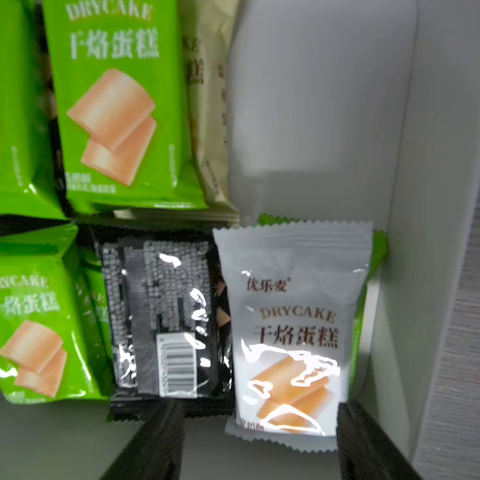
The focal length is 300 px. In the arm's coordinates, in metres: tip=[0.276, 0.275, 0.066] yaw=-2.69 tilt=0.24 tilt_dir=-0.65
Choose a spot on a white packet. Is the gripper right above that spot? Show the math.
White packet: pixel (295, 269)
Spot straight below the gripper: (277, 373)
Error right in the picture ≈ 0.005 m
Error up in the picture ≈ 0.036 m
Picture right, in the arm's axes = (cos(yaw), sin(yaw)) = (cos(-2.69), sin(-2.69)) = (-0.900, -0.436)
Picture up, in the arm's axes = (-sin(yaw), cos(yaw)) = (0.436, -0.900)
Move = error right * picture right + error up * picture up = 0.005 * (-0.900, -0.436) + 0.036 * (0.436, -0.900) = (0.011, -0.035) m
Goal = tip + move = (0.276, 0.275) + (0.011, -0.035) = (0.287, 0.240) m
Distance to move = sqrt(0.011^2 + (-0.035)^2) = 0.037 m
Lined up (within 0.02 m)? 0.037 >= 0.02, so no
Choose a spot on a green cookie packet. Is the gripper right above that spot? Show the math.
Green cookie packet: pixel (111, 13)
Spot straight below the gripper: (277, 373)
Error right in the picture ≈ -0.049 m
Error up in the picture ≈ 0.109 m
Picture right, in the arm's axes = (cos(yaw), sin(yaw)) = (cos(-2.69), sin(-2.69)) = (-0.900, -0.436)
Picture up, in the arm's axes = (-sin(yaw), cos(yaw)) = (0.436, -0.900)
Move = error right * picture right + error up * picture up = -0.049 * (-0.900, -0.436) + 0.109 * (0.436, -0.900) = (0.092, -0.077) m
Goal = tip + move = (0.276, 0.275) + (0.092, -0.077) = (0.368, 0.198) m
Distance to move = sqrt(0.092^2 + (-0.077)^2) = 0.120 m
Lined up (within 0.02 m)? 0.120 >= 0.02, so no
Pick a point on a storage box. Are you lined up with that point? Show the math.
Storage box: pixel (367, 59)
Spot straight below the gripper: (277, 373)
Error right in the picture ≈ 0.030 m
Error up in the picture ≈ 0.105 m
Picture right, in the arm's axes = (cos(yaw), sin(yaw)) = (cos(-2.69), sin(-2.69)) = (-0.900, -0.436)
Picture up, in the arm's axes = (-sin(yaw), cos(yaw)) = (0.436, -0.900)
Move = error right * picture right + error up * picture up = 0.030 * (-0.900, -0.436) + 0.105 * (0.436, -0.900) = (0.019, -0.108) m
Goal = tip + move = (0.276, 0.275) + (0.019, -0.108) = (0.295, 0.167) m
Distance to move = sqrt(0.019^2 + (-0.108)^2) = 0.110 m
Lined up (within 0.02 m)? 0.110 >= 0.02, so no
